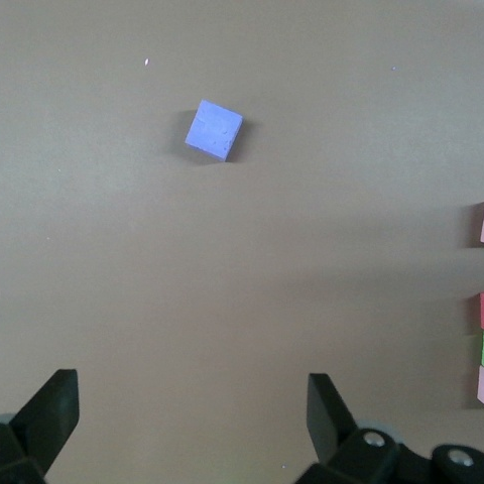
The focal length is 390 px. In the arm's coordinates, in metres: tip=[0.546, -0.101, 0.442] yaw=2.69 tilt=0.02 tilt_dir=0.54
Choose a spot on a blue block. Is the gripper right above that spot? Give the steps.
Blue block: at (213, 131)
Where the gripper would land: (215, 255)
Offset right in the picture ≈ 0.001 m
Offset up in the picture ≈ 0.177 m
Picture right, in the arm's axes = (cos(yaw), sin(yaw)) = (cos(2.69), sin(2.69)) = (-0.900, 0.436)
Picture up, in the arm's axes = (-sin(yaw), cos(yaw)) = (-0.436, -0.900)
Move = offset right · picture right + offset up · picture up = 0.001 · (-0.900, 0.436) + 0.177 · (-0.436, -0.900) = (-0.078, -0.159) m
Target = tip + move = (0.546, -0.101) + (-0.078, -0.159) = (0.468, -0.260) m
Length of the move = √((-0.078)² + (-0.159)²) = 0.177 m
Lined up (within 0.02 m)? 0.177 ≥ 0.02, so no
